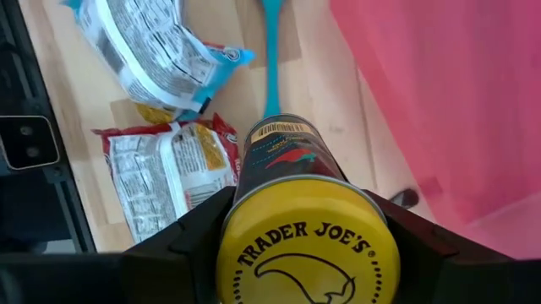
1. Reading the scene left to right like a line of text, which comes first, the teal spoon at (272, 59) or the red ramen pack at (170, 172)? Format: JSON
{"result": "the red ramen pack"}
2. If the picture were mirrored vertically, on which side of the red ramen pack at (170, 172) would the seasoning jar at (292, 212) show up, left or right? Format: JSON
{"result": "right"}
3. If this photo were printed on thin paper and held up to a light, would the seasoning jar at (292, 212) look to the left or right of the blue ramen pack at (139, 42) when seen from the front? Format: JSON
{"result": "right"}
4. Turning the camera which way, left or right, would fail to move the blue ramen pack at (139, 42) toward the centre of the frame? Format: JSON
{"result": "right"}
